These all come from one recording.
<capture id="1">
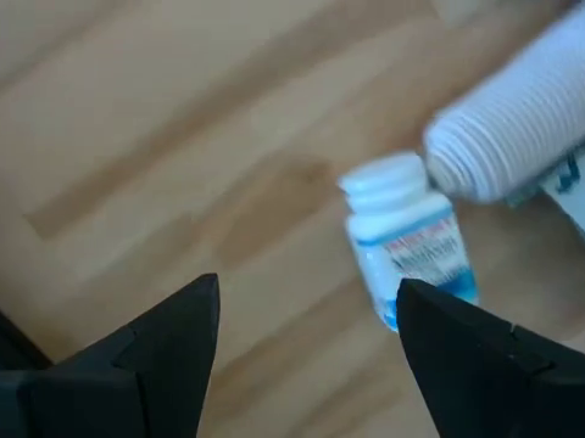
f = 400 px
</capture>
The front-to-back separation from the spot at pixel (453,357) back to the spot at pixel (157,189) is 13.3 cm.
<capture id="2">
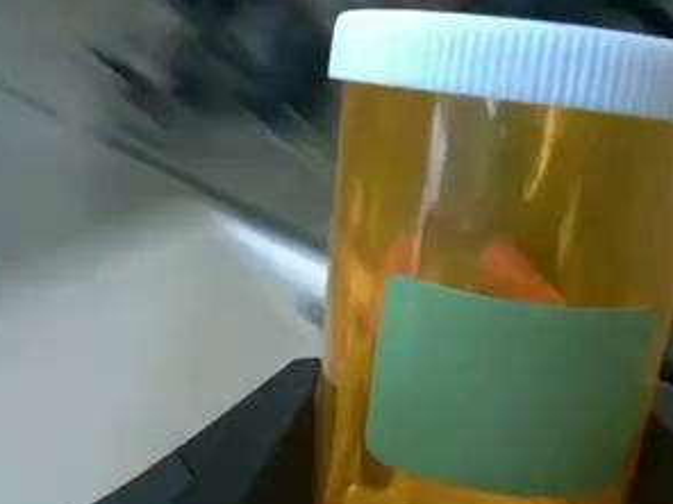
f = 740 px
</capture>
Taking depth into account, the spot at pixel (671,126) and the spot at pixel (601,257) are 1.4 cm apart.
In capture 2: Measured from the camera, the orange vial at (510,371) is 7.1 cm away.
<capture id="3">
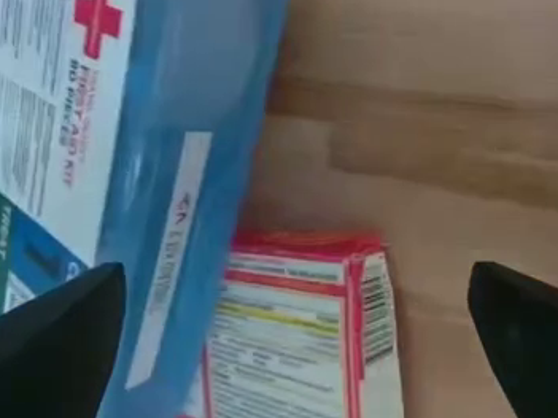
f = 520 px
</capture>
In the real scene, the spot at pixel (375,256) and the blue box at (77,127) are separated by 8.3 cm, point to point.
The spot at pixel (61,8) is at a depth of 11.8 cm.
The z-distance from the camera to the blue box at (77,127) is 12.3 cm.
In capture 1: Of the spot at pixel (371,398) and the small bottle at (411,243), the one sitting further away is the spot at pixel (371,398).
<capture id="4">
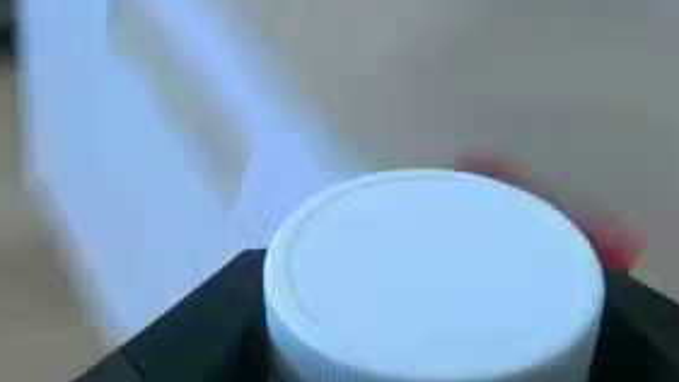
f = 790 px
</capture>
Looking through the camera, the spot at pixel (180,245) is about 28.4 cm away.
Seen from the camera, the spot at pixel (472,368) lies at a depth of 7.3 cm.
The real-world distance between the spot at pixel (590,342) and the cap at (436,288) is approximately 1.6 cm.
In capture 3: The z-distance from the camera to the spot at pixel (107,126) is 11.7 cm.
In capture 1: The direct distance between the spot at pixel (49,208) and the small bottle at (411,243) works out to 19.1 cm.
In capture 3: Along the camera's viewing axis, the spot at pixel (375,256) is 14.1 cm out.
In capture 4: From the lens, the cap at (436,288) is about 8.0 cm away.
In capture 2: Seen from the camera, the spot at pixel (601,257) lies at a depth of 6.9 cm.
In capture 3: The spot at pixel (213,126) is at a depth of 12.6 cm.
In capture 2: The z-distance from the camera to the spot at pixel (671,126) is 6.8 cm.
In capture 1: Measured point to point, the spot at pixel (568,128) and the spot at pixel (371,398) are 19.5 cm apart.
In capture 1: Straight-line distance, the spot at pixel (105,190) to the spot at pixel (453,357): 19.0 cm.
